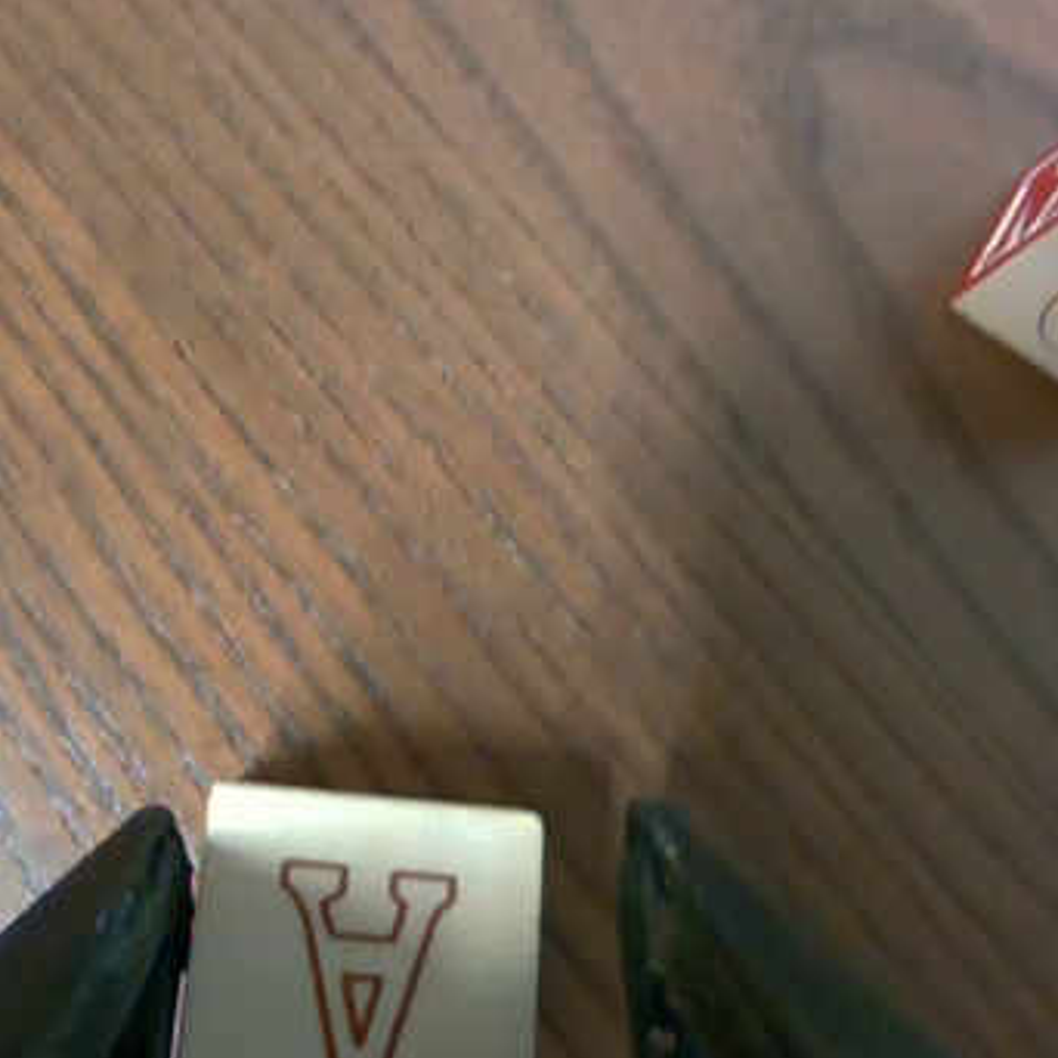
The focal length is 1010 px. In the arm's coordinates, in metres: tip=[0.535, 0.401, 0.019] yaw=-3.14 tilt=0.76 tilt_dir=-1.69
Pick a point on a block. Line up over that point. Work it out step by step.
Block: at (363, 976)
Going straight down, the gripper lands at: (381, 889)
Error right in the image ≈ -0.002 m
Error up in the image ≈ -0.006 m
Image right, in the arm's axes = (cos(yaw), sin(yaw)) = (cos(-3.14), sin(-3.14)) = (-1.000, -0.002)
Image up, in the arm's axes = (-sin(yaw), cos(yaw)) = (0.002, -1.000)
Move = error right × image right + error up × image up = -0.002 × (-1.000, -0.002) + (-0.006) × (0.002, -1.000) = (0.002, 0.006) m
Goal = tip + move = (0.535, 0.401) + (0.002, 0.006) = (0.537, 0.407) m
Length of the move = √(0.002² + 0.006²) = 0.006 m
Already lined up (within 0.02 m)? 0.006 < 0.02, so yes
